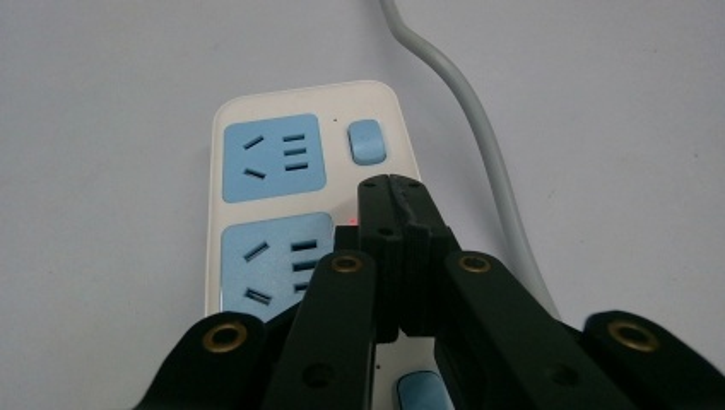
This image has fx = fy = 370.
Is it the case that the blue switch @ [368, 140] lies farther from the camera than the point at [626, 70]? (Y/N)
N
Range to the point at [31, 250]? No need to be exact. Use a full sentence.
The distance from the camera to the point at [31, 250] is 0.15 metres.
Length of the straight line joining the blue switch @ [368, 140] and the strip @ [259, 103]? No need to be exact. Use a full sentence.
The direct distance between the blue switch @ [368, 140] and the strip @ [259, 103] works out to 0.05 metres.
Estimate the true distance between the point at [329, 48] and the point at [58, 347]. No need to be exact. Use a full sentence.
Taking depth into account, the point at [329, 48] and the point at [58, 347] are 0.17 metres apart.
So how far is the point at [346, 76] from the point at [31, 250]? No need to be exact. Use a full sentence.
The distance of the point at [346, 76] from the point at [31, 250] is about 0.15 metres.
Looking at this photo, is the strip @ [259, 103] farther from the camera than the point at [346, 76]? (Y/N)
N
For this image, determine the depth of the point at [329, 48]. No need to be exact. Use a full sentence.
Relative to the camera, the point at [329, 48] sits at a depth of 0.20 metres.
